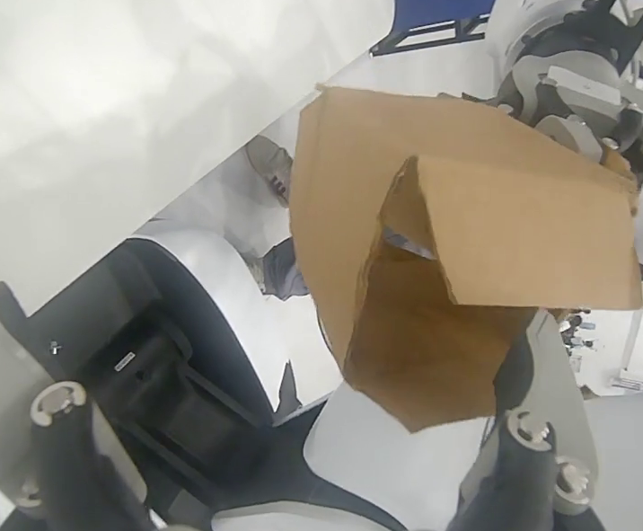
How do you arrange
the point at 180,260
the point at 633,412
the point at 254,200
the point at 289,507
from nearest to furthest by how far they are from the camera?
the point at 633,412
the point at 289,507
the point at 180,260
the point at 254,200

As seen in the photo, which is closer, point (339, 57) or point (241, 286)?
point (339, 57)

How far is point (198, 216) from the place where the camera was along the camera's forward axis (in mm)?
1150

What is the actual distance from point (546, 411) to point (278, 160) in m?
1.30

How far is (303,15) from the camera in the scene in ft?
1.42

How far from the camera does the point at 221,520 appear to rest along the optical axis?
676mm

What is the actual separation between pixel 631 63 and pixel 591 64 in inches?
1.83

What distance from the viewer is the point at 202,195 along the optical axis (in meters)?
1.16

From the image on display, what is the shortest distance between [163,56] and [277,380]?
2.452 ft

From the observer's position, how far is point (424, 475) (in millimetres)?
387

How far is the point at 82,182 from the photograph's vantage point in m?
0.25

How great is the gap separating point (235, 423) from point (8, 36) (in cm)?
72.5

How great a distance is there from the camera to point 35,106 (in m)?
0.22

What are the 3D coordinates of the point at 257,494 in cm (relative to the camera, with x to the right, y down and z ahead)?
(-9.4, 33.8, 61.1)

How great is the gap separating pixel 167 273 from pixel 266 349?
0.27 meters

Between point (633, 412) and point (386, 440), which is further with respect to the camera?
point (386, 440)

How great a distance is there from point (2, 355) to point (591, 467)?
117mm

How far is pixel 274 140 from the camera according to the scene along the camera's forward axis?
4.594ft

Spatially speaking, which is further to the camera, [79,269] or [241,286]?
[241,286]

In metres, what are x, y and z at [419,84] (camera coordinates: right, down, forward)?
(0.550, -1.010, 2.481)

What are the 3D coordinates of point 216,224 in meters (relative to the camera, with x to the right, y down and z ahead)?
(-0.293, -0.116, 1.206)

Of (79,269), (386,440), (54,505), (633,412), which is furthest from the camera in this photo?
(386,440)

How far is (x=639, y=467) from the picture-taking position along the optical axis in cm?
31.5
